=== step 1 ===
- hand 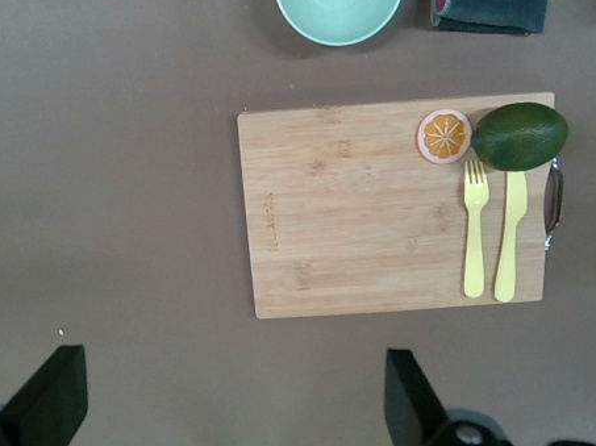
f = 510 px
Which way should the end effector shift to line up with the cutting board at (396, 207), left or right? Right
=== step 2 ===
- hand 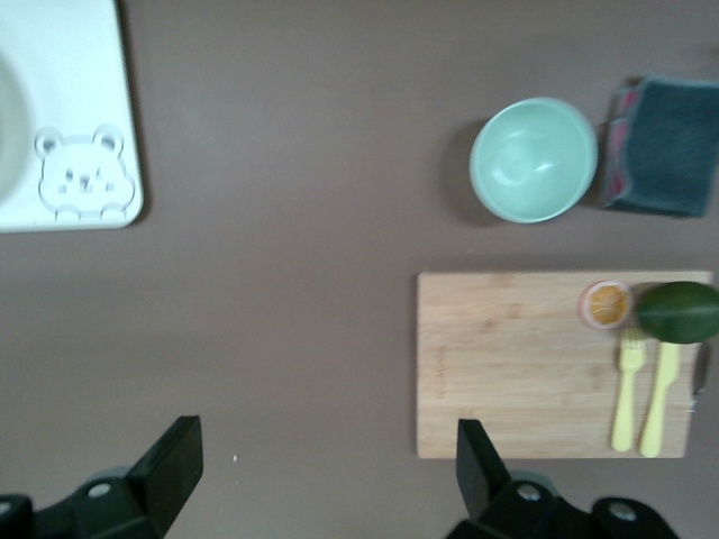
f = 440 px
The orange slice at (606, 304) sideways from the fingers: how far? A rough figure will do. Right by 29cm
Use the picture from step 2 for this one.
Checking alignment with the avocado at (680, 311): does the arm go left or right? Right
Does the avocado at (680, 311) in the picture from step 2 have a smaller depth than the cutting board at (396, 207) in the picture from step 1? Yes
